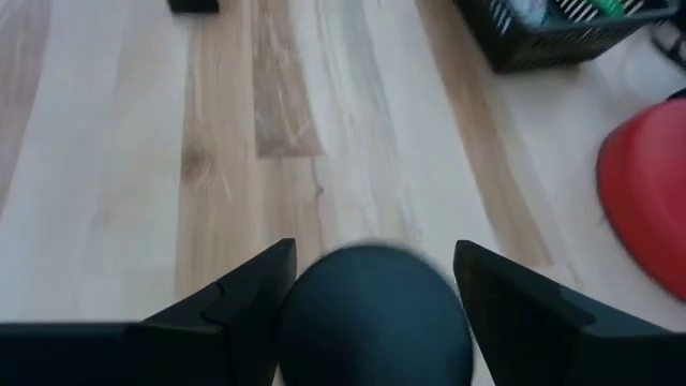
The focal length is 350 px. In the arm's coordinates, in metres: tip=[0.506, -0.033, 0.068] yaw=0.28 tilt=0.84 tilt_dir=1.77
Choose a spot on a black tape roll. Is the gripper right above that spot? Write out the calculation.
Black tape roll: pixel (374, 314)
Where the gripper would land: (351, 302)
Offset right in the image ≈ -0.006 m (measured in the arm's xy plane; from this camera angle, the point appears right of the landing spot)
Offset up in the image ≈ -0.022 m
Image right, in the arm's axes = (cos(yaw), sin(yaw)) = (cos(0.28), sin(0.28)) = (0.961, 0.276)
Image up, in the arm's axes = (-sin(yaw), cos(yaw)) = (-0.276, 0.961)
Move = offset right * image right + offset up * image up = -0.006 * (0.961, 0.276) + (-0.022) * (-0.276, 0.961) = (0.000, -0.023) m
Goal = tip + move = (0.506, -0.033) + (0.000, -0.023) = (0.506, -0.056) m
Distance to move = sqrt(0.000^2 + (-0.023)^2) = 0.023 m
Lined up (within 0.02 m)? 0.023 >= 0.02, so no
